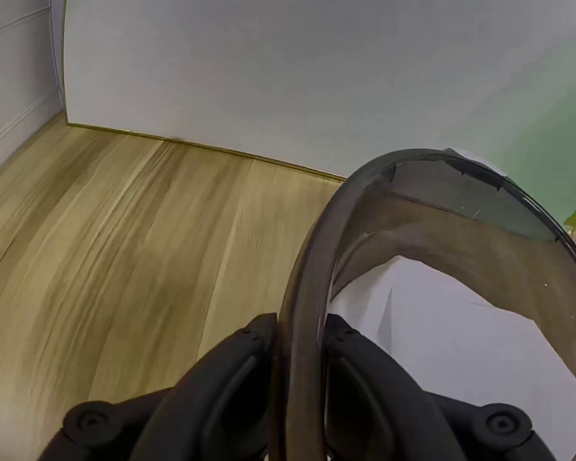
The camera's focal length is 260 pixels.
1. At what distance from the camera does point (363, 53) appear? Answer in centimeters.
~25.8 centimeters
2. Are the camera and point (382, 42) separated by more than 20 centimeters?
yes
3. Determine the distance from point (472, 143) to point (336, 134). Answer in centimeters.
~21.7 centimeters
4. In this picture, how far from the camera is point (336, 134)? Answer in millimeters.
~336 millimeters
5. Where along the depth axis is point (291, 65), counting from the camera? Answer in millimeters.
~275 millimeters
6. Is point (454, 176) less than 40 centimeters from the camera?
yes
